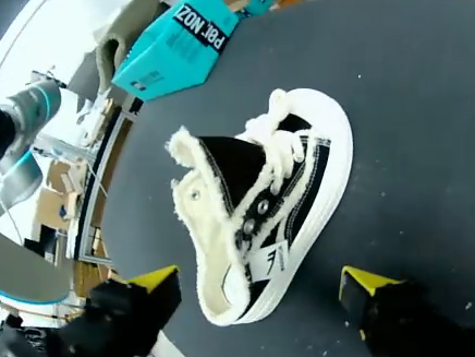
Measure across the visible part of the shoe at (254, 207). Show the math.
True span ≈ 15.6 cm
Opposite edges: (186, 226), (345, 184)
Span in pixels = √((345 − 186)² + (226 − 184)²) = 164 px
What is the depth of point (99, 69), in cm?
150.6
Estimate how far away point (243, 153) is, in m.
0.163
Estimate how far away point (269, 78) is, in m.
0.332
